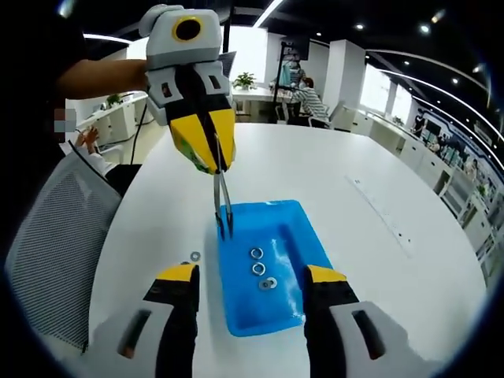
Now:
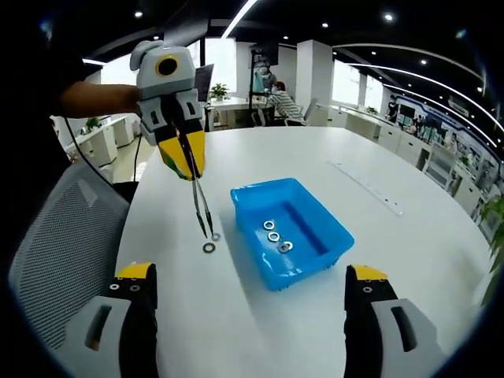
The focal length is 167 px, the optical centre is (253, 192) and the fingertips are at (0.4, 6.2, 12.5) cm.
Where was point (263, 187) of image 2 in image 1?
[261, 206]
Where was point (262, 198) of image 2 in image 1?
[258, 218]
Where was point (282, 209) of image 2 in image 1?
[278, 234]
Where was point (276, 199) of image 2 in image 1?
[274, 221]
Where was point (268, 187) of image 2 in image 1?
[267, 208]
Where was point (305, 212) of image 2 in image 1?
[301, 243]
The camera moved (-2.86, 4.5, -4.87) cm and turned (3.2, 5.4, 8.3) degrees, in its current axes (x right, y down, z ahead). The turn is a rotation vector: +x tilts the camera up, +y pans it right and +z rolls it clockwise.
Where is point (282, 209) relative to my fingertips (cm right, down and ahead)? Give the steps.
Match in image 1: (278, 234)
Lens distortion: small
Corrected for the turn = (278, 234) rotated by (-3.2, -5.4, -8.3) degrees = (269, 241)
Parallax in y = 241 − 209 = 32 px
Pixels from centre = 241 − 192 = 49 px
Depth = (focal length × move down − pixels from centre × move ahead) ÷ parallax = (167 × 4.5 − 49 × (-4.87)) ÷ 32 = (751.5 − (-238.63)) ÷ 32 = 990.13 ÷ 32 = 30.9 cm
Right of the camera = (x − centre x) × depth ÷ focal length = (282 − 253) × 30.9 ÷ 167 = 5.4 cm
Down from the camera = (y − centre y) × depth ÷ focal length = (209 − 192) × 30.9 ÷ 167 = 3.1 cm
From the fingertips = (right, down, depth) − fingertips = (5.4, 3.1, 30.9) − (0.4, 6.2, 12.5) = (5.0, -3.1, 18.4) cm
Between the fingers? no
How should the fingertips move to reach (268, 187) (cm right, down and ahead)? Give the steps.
Match in image 1: (267, 208)
Lens distortion: small
Corrected for the turn = (267, 208) rotated by (-3.2, -5.4, -8.3) degrees = (254, 216)
Parallax in y = 216 − 187 = 29 px
Pixels from centre = 216 − 192 = 24 px
Depth = (focal length × move down − pixels from centre × move ahead) ÷ parallax = (167 × 4.5 − 24 × (-4.87)) ÷ 29 = (751.5 − (-116.88)) ÷ 29 = 868.38 ÷ 29 = 29.9 cm
Right of the camera = (x − centre x) × depth ÷ focal length = (268 − 253) × 29.9 ÷ 167 = 2.7 cm
Down from the camera = (y − centre y) × depth ÷ focal length = (187 − 192) × 29.9 ÷ 167 = -0.9 cm
From the fingertips = (right, down, depth) − fingertips = (2.7, -0.9, 29.9) − (0.4, 6.2, 12.5) = (2.3, -7.1, 17.4) cm
Between the fingers? no
